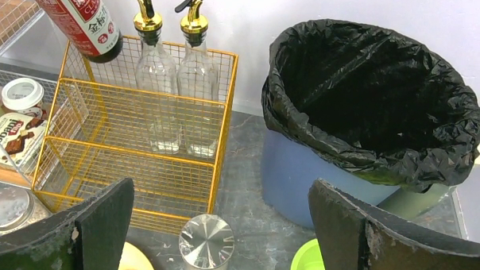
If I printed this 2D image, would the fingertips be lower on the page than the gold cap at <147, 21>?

yes

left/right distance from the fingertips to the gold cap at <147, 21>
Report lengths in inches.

left by 3.5

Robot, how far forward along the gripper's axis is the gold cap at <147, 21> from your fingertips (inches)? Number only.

11.1

